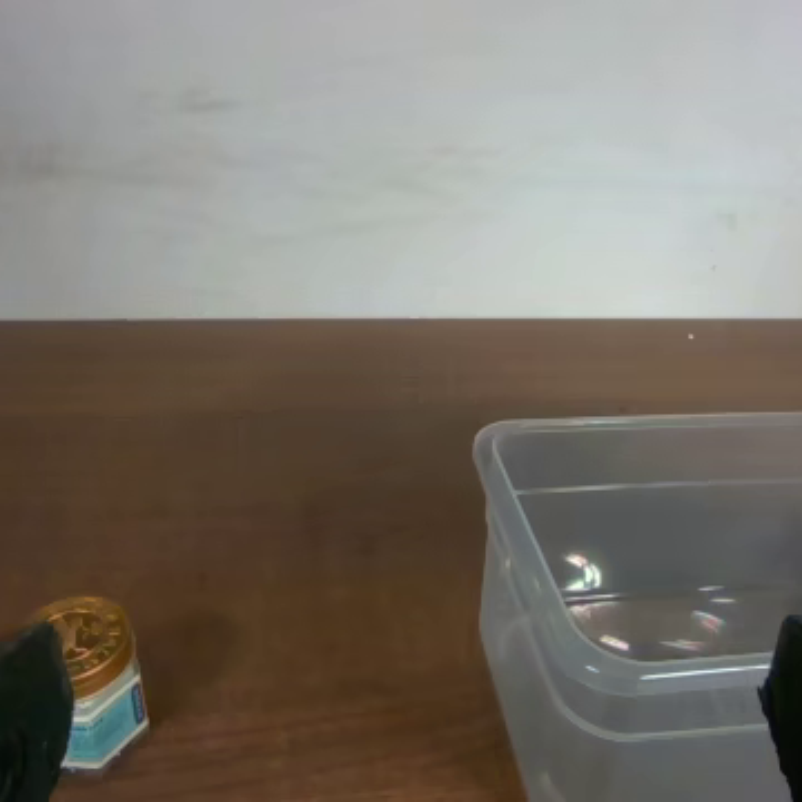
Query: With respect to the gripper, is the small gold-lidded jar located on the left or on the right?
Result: left
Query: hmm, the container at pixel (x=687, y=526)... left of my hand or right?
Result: right
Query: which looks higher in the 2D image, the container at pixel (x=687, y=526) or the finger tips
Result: the container at pixel (x=687, y=526)
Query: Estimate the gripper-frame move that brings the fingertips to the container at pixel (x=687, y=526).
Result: right by 4.7 inches, down by 4.9 inches, forward by 8.0 inches
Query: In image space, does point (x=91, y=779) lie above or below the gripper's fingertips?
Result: below
